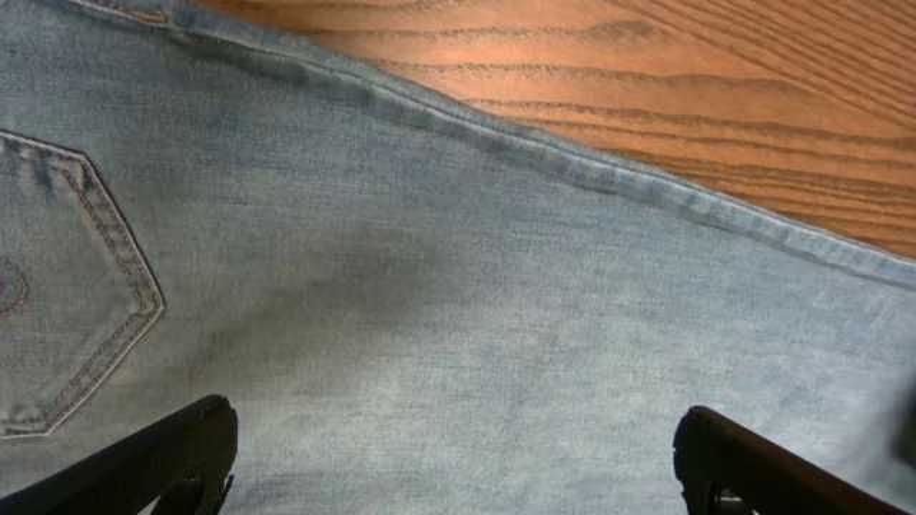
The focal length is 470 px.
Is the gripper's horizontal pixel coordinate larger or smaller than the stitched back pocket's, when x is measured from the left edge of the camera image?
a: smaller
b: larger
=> b
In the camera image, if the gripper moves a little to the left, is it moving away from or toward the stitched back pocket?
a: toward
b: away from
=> a
